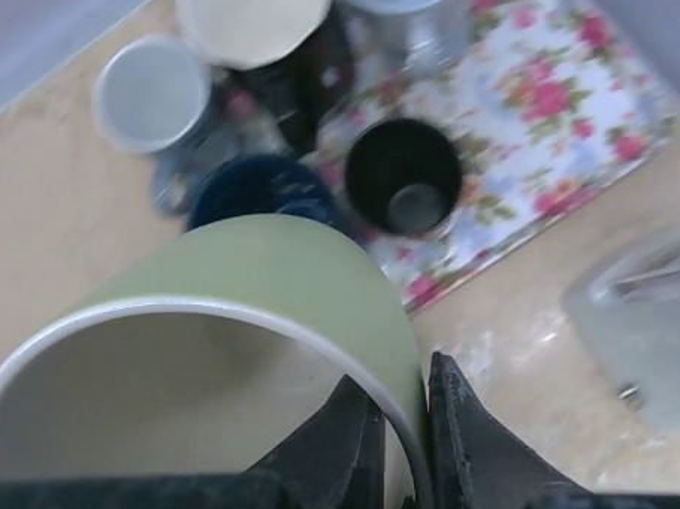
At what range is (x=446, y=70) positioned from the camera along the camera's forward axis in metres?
0.445

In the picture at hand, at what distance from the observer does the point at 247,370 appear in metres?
0.198

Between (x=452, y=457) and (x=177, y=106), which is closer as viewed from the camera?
(x=452, y=457)

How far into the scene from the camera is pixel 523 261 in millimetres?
410

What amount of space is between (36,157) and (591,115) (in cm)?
39.9

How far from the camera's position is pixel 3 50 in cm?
52.6

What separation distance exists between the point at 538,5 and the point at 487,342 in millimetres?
233

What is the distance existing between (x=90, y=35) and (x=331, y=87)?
0.229 metres

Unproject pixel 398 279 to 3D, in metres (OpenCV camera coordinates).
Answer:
(0.039, 0.017, 0.422)

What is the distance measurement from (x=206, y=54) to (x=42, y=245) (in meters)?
0.222

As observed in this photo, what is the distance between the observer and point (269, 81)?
1.174ft

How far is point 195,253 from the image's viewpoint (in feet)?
0.422

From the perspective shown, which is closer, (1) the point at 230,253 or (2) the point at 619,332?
(1) the point at 230,253

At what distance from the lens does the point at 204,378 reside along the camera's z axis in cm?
18.3

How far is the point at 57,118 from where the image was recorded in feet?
1.679

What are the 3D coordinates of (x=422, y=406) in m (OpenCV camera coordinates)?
(0.016, 0.029, 0.119)

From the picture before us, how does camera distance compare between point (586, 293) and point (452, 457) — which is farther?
point (586, 293)

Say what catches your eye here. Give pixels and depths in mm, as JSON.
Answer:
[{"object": "green mug", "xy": [263, 273], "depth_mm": 120}, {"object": "floral tray", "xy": [546, 102], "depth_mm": 425}]
